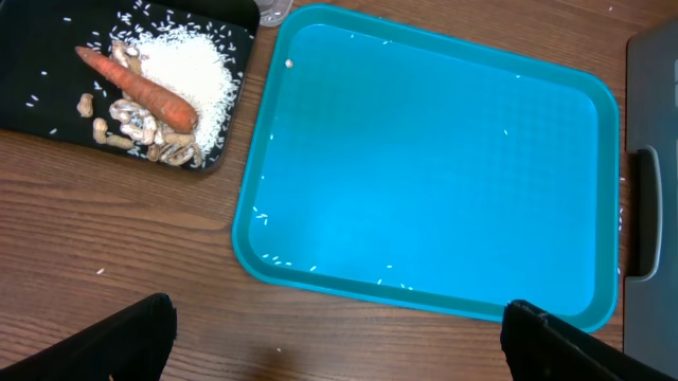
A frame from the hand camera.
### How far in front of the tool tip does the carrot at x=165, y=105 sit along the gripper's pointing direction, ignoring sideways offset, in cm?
Around 24.6 centimeters forward.

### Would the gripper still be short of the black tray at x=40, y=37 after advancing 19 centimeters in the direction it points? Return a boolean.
true

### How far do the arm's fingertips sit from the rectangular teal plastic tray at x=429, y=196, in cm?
29.6 centimeters, roughly.

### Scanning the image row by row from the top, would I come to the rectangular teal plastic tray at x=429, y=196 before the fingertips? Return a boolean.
True.

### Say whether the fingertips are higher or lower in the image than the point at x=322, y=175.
In the image, the fingertips appear lower than the point at x=322, y=175.

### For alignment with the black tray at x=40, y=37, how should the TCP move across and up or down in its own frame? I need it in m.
The alignment correction needed for the black tray at x=40, y=37 in the gripper frame is 0.300 meters to the left and 0.060 meters up.

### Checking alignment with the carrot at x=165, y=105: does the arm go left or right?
Left for the carrot at x=165, y=105.

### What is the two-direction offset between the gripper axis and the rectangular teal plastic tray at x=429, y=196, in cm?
It's 9.6 centimeters to the right and 9.7 centimeters down.

